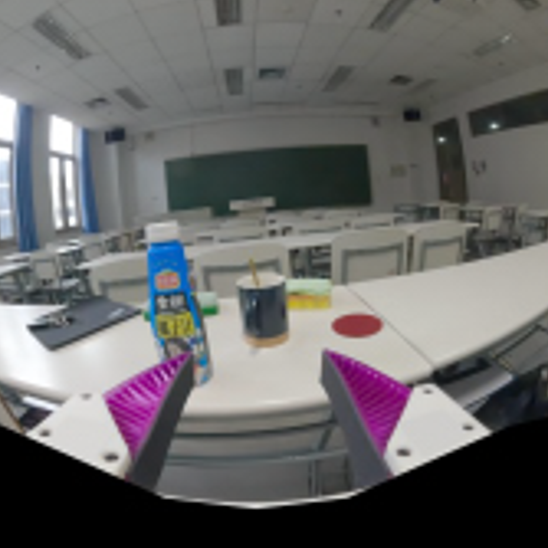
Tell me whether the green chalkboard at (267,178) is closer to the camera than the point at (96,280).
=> no
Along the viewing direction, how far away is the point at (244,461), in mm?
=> 442 millimetres
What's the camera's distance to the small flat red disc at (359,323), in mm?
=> 489 millimetres
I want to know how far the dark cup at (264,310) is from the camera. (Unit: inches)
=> 16.8 inches
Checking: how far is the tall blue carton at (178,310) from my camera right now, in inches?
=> 12.3 inches
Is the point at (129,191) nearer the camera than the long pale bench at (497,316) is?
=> no
